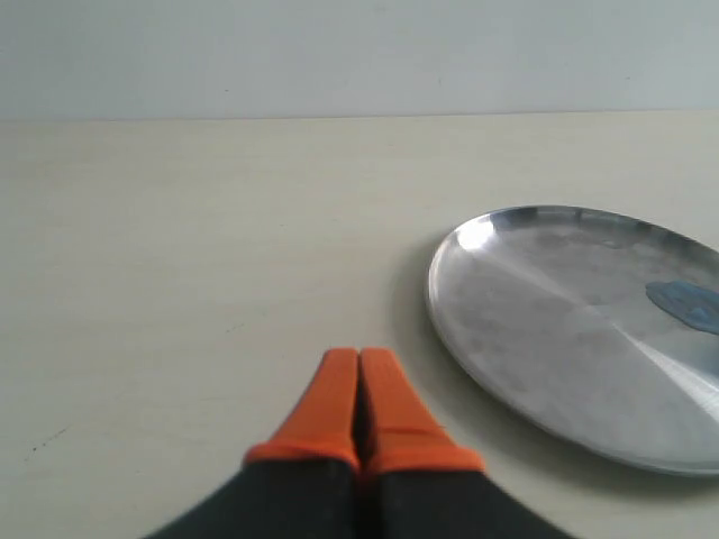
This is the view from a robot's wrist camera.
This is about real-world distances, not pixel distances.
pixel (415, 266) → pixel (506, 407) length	5.3 in
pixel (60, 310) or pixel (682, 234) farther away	pixel (682, 234)
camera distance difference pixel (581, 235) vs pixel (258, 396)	5.4 in
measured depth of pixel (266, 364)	13.1 in
